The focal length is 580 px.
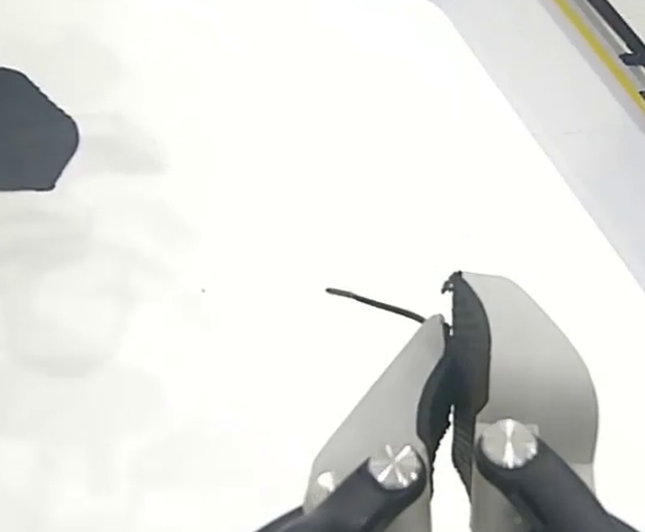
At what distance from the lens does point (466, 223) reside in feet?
1.489

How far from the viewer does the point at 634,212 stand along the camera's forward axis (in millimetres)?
1608

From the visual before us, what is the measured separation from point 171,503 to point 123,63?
30.8cm

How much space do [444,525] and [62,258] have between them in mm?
259

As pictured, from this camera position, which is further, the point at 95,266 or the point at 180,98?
the point at 180,98

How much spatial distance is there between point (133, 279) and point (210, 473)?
12.0cm

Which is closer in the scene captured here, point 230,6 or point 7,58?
point 7,58

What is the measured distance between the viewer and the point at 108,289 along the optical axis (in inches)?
13.28

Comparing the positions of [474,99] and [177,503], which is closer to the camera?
[177,503]

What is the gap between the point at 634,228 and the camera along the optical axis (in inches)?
61.86

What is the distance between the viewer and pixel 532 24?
2.043m

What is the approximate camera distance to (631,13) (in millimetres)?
2107

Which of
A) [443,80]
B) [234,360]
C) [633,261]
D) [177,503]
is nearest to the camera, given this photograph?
[177,503]

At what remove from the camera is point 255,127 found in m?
0.444

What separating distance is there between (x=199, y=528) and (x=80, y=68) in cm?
31.2

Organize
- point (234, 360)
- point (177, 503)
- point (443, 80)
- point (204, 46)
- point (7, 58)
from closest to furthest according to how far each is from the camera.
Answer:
point (177, 503) < point (234, 360) < point (7, 58) < point (204, 46) < point (443, 80)

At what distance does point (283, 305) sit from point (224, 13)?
281 mm

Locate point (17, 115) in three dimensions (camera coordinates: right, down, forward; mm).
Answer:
(-98, -49, 223)

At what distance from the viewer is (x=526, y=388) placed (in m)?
0.094

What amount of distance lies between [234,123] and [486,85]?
29.6 centimetres

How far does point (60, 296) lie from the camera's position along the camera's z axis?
1.074 feet

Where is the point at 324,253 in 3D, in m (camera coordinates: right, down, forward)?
(0.008, -0.007, 0.394)

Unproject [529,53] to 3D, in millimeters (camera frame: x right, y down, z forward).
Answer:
(759, -761, 1932)
